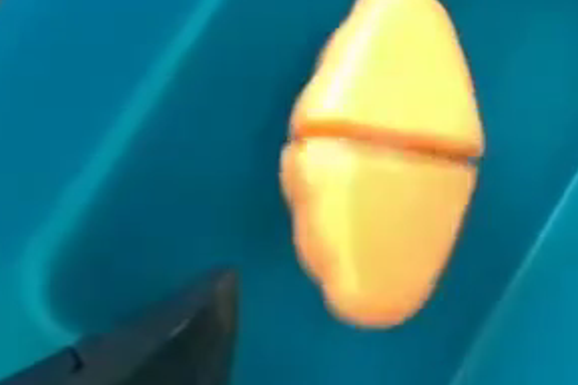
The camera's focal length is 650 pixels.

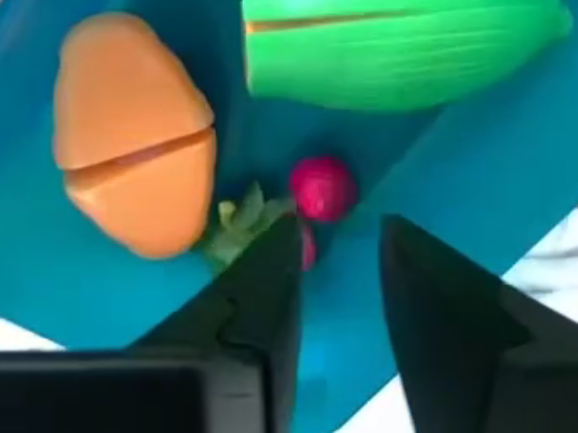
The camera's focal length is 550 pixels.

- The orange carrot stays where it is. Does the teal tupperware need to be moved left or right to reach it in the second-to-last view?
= right
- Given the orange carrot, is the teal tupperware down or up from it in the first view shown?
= down
